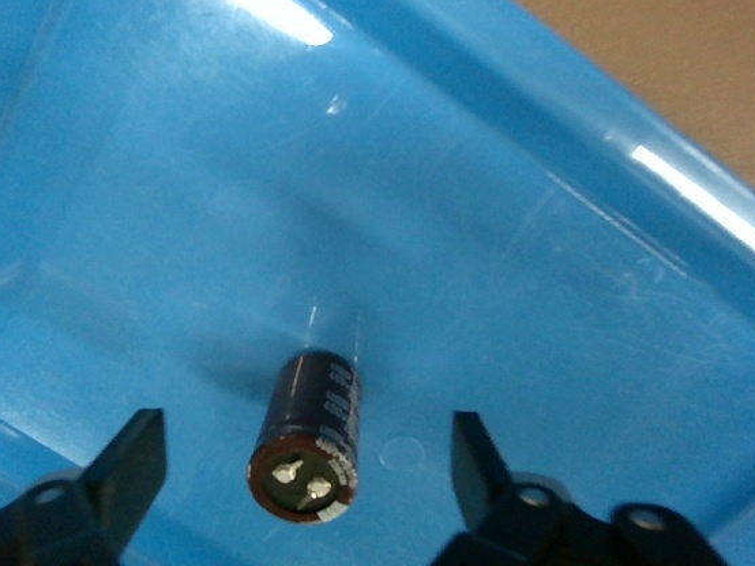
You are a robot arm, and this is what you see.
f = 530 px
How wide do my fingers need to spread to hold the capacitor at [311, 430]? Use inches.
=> approx. 1 inch
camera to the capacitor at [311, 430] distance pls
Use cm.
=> approx. 14 centimeters
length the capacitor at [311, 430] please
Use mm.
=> approx. 53 millimeters
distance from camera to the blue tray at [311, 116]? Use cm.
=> approx. 16 centimeters
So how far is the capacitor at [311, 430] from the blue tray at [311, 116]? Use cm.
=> approx. 9 centimeters
